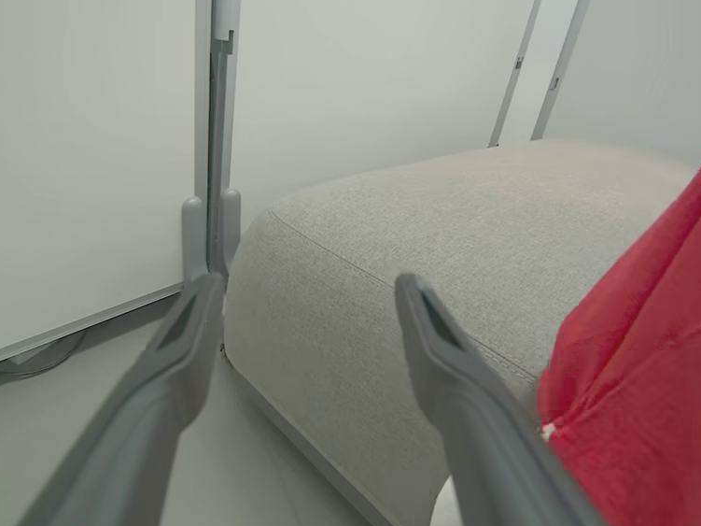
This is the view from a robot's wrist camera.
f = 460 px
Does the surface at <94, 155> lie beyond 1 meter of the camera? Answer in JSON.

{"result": false}

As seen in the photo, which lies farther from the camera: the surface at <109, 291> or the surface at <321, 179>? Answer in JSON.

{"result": "surface at <321, 179>"}

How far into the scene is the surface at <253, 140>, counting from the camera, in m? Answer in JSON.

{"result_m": 0.80}

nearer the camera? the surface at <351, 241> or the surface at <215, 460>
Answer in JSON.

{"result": "surface at <351, 241>"}

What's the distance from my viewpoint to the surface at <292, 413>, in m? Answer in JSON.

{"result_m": 0.53}

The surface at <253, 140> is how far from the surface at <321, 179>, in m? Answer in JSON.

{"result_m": 0.22}

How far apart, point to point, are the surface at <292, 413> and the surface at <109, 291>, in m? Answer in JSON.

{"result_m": 0.38}

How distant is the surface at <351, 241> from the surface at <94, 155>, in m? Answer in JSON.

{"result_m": 0.39}

